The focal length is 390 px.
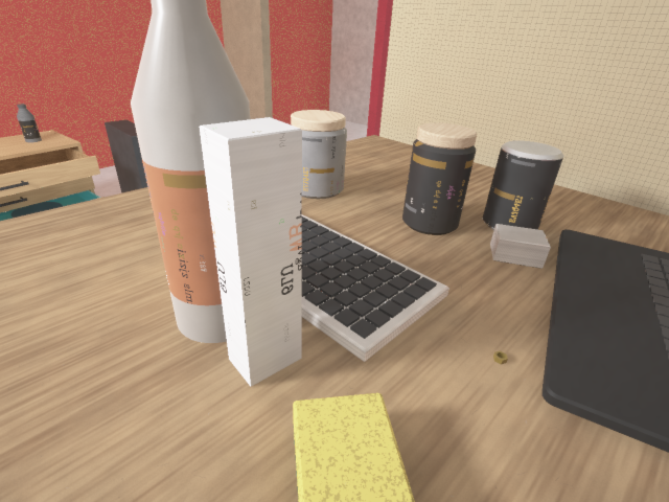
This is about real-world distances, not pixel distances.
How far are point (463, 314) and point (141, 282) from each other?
0.322 m

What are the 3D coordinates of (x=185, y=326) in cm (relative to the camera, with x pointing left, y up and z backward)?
(12.4, -6.3, -32.5)

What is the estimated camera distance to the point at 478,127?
0.806 m

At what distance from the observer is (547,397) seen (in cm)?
28.7

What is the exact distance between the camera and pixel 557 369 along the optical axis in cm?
30.3

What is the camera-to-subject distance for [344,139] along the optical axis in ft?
1.878

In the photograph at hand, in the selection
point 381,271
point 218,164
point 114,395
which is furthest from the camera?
point 381,271

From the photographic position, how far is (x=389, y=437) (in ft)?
0.751

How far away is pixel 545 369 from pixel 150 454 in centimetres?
29.4

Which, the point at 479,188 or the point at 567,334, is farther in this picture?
the point at 479,188

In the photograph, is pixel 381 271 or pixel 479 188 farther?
pixel 479 188

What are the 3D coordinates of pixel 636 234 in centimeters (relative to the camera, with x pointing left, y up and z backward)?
(-42.0, 2.3, -54.3)

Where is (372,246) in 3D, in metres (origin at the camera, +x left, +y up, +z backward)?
(-0.047, 0.006, -0.481)

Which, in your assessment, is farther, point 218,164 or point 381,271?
point 381,271

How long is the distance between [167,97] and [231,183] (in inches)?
2.90

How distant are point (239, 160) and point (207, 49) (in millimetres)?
84

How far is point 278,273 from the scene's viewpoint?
0.259m

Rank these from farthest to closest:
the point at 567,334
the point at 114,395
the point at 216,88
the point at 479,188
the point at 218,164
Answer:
the point at 479,188, the point at 567,334, the point at 114,395, the point at 216,88, the point at 218,164

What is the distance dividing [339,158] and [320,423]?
1.372ft

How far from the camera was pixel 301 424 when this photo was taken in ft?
0.768

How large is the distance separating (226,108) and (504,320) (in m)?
0.304

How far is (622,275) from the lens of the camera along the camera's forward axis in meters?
0.426

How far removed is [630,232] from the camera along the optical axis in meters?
0.548
